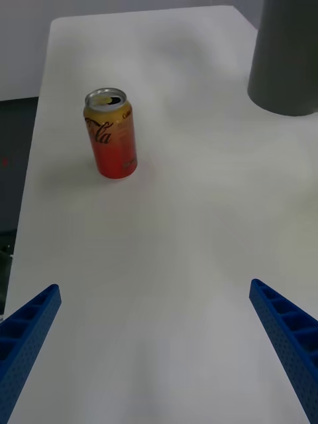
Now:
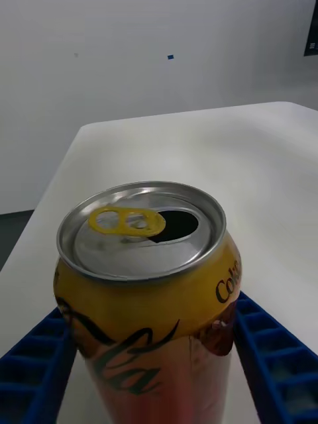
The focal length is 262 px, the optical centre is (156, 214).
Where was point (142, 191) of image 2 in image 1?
[105, 90]
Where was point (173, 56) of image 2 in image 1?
out of view
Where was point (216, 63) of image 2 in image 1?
out of view
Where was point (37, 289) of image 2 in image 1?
[56, 138]
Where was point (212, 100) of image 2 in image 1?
out of view
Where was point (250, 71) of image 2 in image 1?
out of view
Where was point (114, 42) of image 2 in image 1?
out of view
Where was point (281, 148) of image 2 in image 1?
[205, 57]
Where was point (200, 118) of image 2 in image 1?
[156, 20]
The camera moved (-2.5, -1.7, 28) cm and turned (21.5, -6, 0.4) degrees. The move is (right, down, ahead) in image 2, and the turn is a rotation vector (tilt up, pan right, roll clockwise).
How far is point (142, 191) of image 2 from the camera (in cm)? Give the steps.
Same point in image 1: (105, 90)
Lens distortion: small
With the camera's turn undone = (105, 90) rotated by (-21.5, 6, -0.4) degrees = (136, 198)
Disparity in y = 198 - 191 = 7 px, too small to triangulate
Estimated depth ~ 11.3 cm
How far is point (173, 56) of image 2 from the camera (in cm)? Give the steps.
Same point in image 1: out of view, so can't triangulate
Estimated depth ~ 126.2 cm
